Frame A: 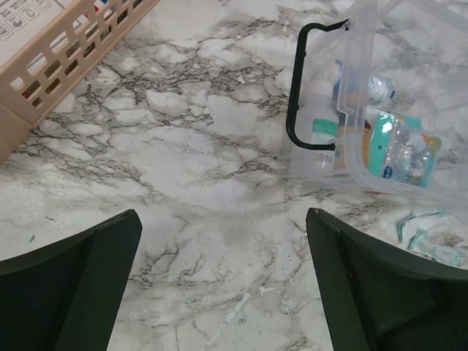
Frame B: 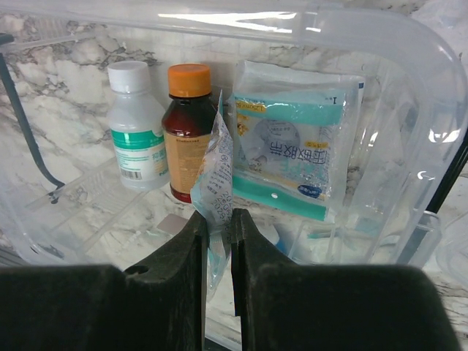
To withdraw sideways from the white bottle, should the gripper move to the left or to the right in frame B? Right.
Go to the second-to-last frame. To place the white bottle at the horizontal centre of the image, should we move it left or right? Left.
